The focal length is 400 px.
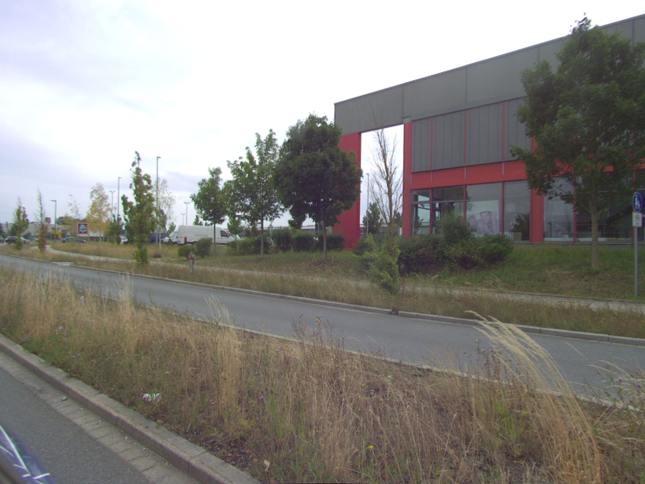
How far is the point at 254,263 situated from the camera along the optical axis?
25184 millimetres

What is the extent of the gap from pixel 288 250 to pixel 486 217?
14972mm

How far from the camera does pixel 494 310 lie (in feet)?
28.5

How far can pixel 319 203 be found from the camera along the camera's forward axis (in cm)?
2165

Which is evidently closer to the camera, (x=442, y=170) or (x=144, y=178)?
(x=144, y=178)

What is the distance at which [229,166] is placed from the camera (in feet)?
82.3

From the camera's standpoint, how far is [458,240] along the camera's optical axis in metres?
17.2

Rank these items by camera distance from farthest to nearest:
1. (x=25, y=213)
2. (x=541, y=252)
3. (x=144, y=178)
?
1. (x=25, y=213)
2. (x=144, y=178)
3. (x=541, y=252)

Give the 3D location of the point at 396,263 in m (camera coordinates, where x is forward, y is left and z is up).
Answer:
(11.46, -2.12, -0.58)

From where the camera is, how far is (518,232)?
73.9 feet

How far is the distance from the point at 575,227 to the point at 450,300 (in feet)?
41.9

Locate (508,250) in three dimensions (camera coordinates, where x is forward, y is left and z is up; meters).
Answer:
(17.28, -8.07, -0.36)

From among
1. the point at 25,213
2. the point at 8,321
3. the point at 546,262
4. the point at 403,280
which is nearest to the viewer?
the point at 8,321

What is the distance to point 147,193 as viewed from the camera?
21676 mm

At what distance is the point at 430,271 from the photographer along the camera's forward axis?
1782 centimetres

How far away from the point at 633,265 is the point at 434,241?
759cm

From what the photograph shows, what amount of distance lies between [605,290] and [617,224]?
11.8 m

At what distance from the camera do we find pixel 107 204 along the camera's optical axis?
43701 millimetres

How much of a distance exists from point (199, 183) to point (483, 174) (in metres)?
18.8

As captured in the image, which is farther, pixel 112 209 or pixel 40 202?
pixel 112 209

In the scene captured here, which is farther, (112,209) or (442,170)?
(112,209)

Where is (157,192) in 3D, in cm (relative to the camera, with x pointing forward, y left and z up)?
(3502, 1424, 412)

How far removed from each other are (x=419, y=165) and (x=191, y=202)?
620 inches
